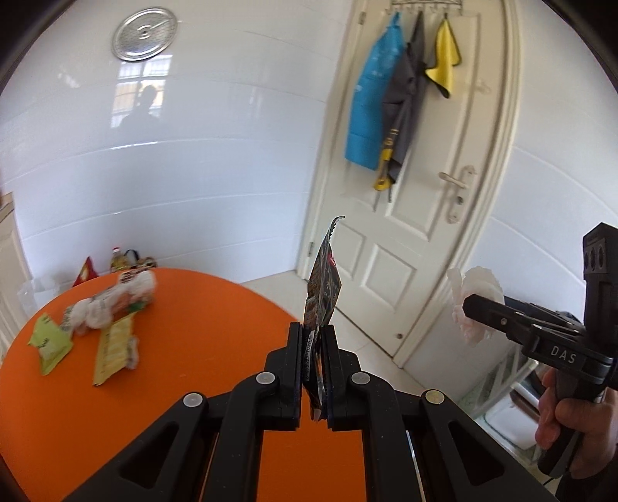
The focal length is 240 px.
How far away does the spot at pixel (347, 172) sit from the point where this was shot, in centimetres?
124.6 centimetres
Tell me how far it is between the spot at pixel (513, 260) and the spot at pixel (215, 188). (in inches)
53.6 inches
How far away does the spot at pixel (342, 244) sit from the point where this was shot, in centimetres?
140.7 centimetres
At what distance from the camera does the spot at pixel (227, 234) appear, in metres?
1.302 metres
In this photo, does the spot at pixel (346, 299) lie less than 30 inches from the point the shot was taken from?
nope
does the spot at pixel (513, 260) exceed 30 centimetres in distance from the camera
yep
